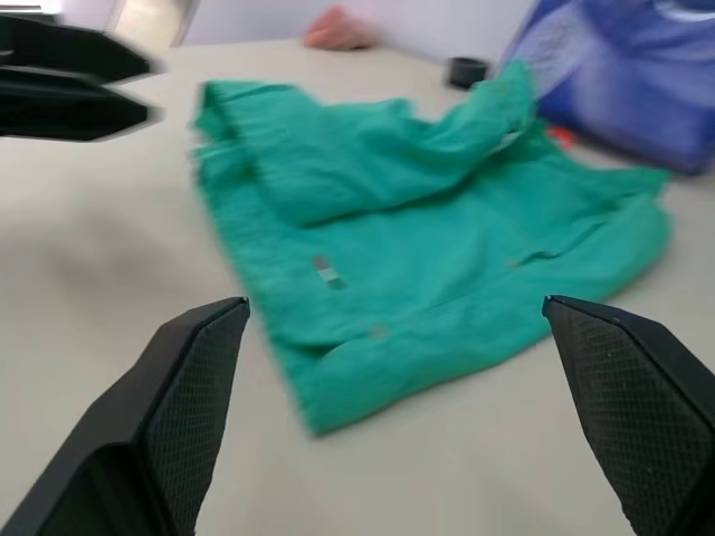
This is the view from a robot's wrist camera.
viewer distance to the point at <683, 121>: 41cm
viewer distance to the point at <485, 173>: 35cm
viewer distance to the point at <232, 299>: 10cm
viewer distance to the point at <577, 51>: 47cm
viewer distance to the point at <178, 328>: 8cm
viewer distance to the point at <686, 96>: 41cm
